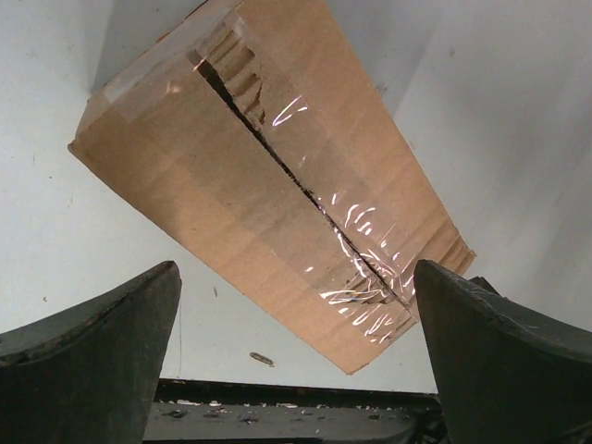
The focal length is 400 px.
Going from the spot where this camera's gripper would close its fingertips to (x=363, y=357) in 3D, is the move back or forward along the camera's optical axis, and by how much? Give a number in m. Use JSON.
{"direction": "forward", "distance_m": 0.063}

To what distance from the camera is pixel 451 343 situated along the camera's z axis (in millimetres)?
111

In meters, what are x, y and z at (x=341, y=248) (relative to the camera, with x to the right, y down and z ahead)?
(0.020, 0.012, 0.176)

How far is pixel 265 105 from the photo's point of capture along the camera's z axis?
0.14 meters

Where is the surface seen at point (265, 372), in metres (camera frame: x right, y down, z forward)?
(-0.027, 0.133, 0.352)

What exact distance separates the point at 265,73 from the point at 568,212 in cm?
46.5

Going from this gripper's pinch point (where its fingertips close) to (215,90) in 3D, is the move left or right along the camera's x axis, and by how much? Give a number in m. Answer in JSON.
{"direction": "left", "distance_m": 0.027}

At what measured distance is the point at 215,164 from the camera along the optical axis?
0.463 ft

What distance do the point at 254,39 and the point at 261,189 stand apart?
52 millimetres

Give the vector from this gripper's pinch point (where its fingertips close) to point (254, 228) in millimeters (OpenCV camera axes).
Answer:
(-16, -16, 8)

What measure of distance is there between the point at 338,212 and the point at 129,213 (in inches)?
5.97

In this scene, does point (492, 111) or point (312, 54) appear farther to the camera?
point (492, 111)

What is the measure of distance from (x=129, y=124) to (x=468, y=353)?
11.8 centimetres

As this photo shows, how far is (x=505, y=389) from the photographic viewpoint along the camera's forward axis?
82 mm

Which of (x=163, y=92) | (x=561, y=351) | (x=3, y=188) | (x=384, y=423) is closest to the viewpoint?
(x=561, y=351)

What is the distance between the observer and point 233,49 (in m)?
0.13

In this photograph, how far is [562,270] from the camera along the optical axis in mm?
500

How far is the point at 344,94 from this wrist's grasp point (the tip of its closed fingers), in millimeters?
69

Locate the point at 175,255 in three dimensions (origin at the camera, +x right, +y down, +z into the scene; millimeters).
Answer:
(-84, 24, 279)

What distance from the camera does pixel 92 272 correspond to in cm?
25.8

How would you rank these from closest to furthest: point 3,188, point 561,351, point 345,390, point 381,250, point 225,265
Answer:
point 561,351
point 225,265
point 381,250
point 3,188
point 345,390

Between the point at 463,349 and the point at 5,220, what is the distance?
0.810ft

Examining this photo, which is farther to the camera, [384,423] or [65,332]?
[384,423]

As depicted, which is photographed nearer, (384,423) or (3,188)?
(3,188)

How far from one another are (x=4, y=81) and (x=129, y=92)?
0.13 m

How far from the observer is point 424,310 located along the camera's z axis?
136mm

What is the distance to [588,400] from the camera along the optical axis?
59 millimetres
